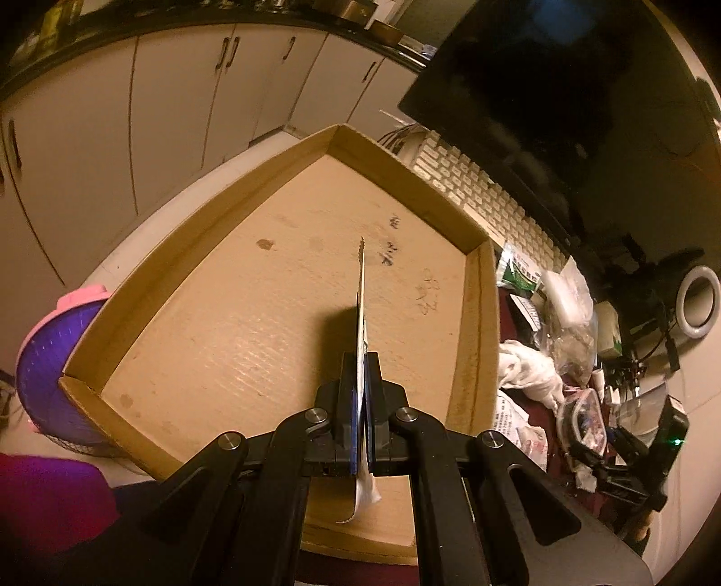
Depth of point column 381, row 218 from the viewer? 10in
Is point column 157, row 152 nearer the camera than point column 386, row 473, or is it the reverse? point column 386, row 473
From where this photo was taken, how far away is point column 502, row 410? 7in
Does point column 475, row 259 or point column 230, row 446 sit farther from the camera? point column 475, row 259
